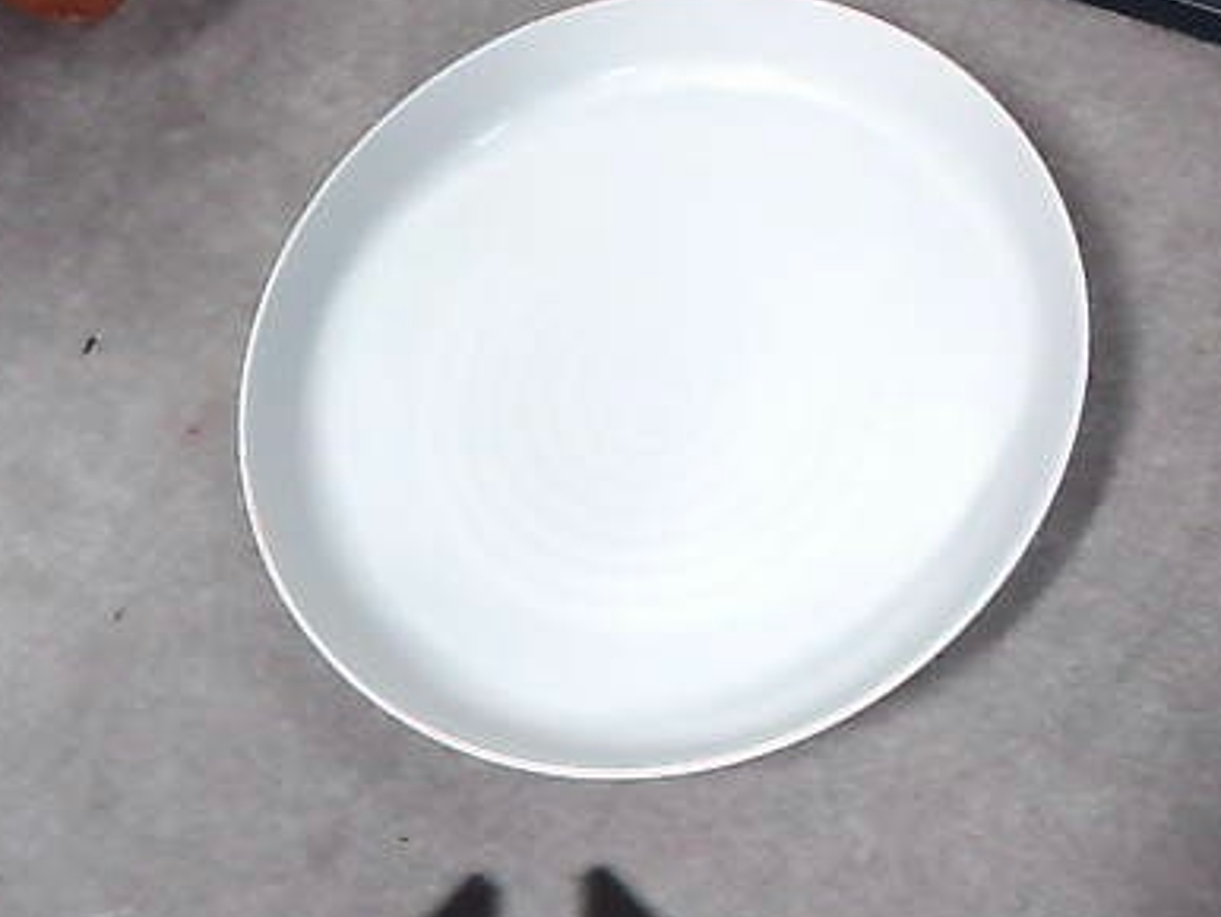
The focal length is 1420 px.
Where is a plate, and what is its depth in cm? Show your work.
Location: (665, 377)
Edge pixels: (358, 690), (971, 77)
Size in pixels = √((971 − 358)² + (690 − 77)²) = 867 px
Actual size ≈ 18.6 cm
Distance = focal length × actual size / size in pixels = 1420 × 18.6 / 867 = 30.5 cm
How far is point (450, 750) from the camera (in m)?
0.313
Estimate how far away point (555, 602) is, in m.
0.313
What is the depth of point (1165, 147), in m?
0.308
